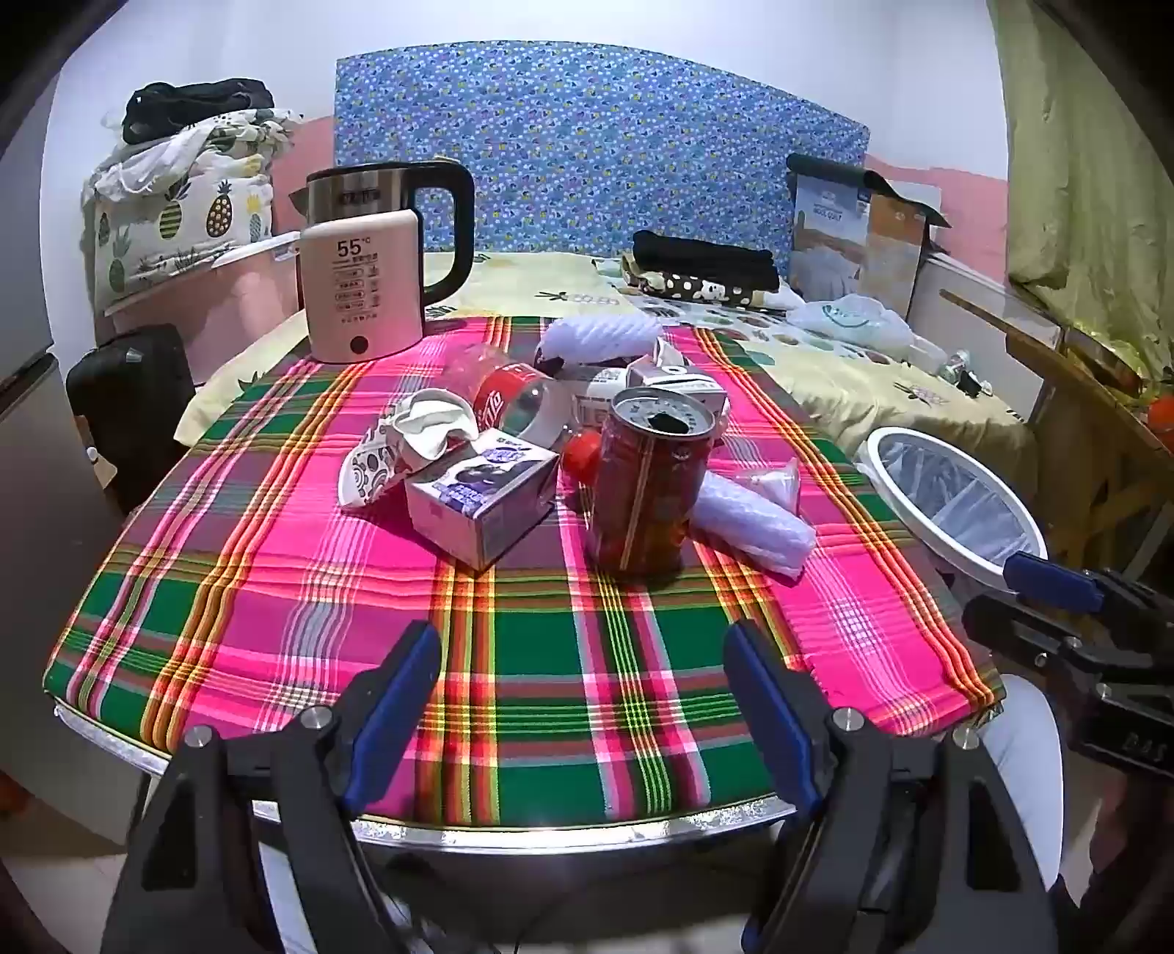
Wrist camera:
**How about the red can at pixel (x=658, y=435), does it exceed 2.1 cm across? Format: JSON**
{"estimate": true}

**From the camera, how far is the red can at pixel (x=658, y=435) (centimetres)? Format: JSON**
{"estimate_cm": 18}

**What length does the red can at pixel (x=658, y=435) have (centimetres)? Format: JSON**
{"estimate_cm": 9}

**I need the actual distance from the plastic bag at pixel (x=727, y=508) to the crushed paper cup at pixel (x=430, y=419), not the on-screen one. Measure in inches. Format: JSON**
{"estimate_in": 6}

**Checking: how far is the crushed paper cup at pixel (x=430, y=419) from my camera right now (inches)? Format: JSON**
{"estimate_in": 9}

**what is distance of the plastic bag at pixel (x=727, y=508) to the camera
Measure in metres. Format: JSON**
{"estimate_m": 0.24}

